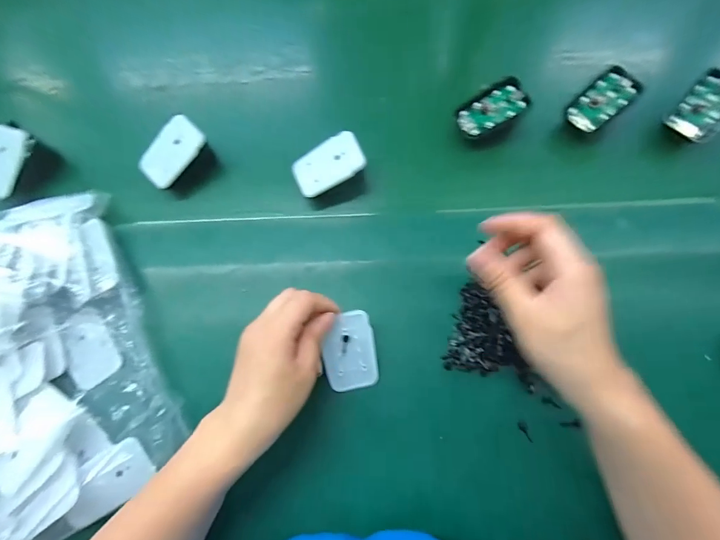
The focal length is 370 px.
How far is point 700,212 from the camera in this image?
1.282 feet

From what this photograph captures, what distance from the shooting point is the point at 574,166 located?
43.8 cm

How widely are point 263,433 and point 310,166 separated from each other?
242 millimetres

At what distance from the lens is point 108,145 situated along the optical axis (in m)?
0.94

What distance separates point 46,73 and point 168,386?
2.880 feet

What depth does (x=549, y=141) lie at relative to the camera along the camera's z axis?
0.43m

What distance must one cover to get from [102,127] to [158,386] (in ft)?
2.92

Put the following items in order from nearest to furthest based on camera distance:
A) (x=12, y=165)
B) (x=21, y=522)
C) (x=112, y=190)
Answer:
1. (x=21, y=522)
2. (x=12, y=165)
3. (x=112, y=190)

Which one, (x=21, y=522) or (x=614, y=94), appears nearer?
(x=21, y=522)

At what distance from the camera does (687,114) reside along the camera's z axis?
0.37 m

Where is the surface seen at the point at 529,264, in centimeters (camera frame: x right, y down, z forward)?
(11.4, -0.4, 24.7)

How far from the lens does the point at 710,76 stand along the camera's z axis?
0.37 metres

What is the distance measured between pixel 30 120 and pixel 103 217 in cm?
68.4

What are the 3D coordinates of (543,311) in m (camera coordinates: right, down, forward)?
(0.119, 0.027, 0.239)

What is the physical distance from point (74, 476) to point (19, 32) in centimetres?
88.4

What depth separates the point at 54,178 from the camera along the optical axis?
1.373 ft

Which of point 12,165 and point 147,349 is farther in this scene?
point 12,165

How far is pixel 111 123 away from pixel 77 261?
0.80m

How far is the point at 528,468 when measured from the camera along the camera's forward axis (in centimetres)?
30.9

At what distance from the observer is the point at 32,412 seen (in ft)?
1.01

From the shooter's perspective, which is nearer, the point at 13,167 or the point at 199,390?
the point at 199,390

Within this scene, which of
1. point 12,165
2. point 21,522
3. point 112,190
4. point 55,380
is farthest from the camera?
point 112,190

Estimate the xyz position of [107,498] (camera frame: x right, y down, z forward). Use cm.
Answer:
(-20.8, 18.8, 30.5)
